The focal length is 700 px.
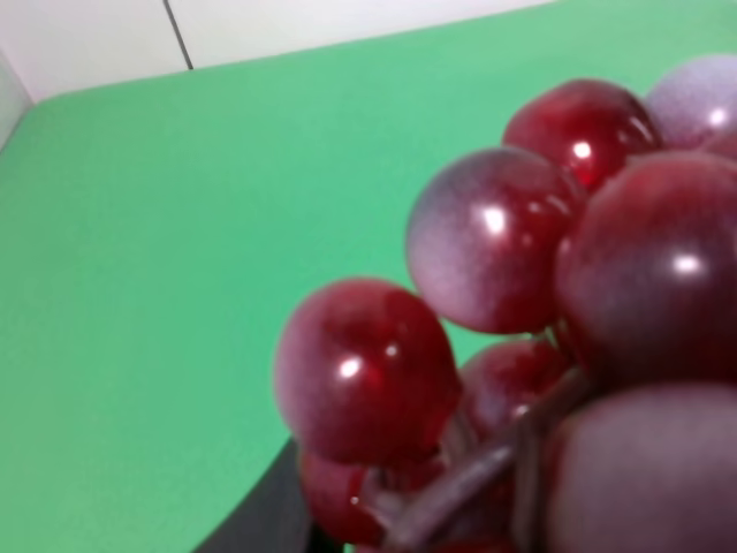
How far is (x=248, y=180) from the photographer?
1.337 ft

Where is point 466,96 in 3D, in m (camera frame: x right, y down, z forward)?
(0.061, -0.109, 0.433)

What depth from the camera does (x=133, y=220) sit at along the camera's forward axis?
0.398m

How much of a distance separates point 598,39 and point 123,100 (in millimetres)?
322

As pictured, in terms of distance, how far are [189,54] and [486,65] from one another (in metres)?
0.221

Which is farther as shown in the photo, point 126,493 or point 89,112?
point 89,112

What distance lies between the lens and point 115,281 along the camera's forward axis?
1.191ft

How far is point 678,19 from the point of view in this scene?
443 millimetres

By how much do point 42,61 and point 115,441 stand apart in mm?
353

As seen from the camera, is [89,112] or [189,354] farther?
[89,112]

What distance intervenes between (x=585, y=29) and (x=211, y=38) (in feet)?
0.851

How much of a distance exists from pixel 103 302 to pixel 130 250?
3.7cm

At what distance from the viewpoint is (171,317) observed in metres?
0.338

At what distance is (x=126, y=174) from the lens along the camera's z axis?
1.416 feet

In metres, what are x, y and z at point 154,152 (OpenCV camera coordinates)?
(-0.134, -0.076, 0.443)

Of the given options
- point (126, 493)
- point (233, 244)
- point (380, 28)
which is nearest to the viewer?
point (126, 493)

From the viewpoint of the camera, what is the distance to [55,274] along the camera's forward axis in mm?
377

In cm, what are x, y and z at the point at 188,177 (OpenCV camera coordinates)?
(-10.6, -5.7, 41.7)

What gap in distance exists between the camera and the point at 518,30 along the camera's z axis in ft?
1.544

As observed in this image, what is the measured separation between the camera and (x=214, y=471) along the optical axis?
0.274 meters

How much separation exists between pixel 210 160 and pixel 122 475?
0.685 ft

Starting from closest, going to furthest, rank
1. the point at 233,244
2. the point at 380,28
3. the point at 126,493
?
1. the point at 126,493
2. the point at 233,244
3. the point at 380,28

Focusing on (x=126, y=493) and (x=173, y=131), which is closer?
(x=126, y=493)
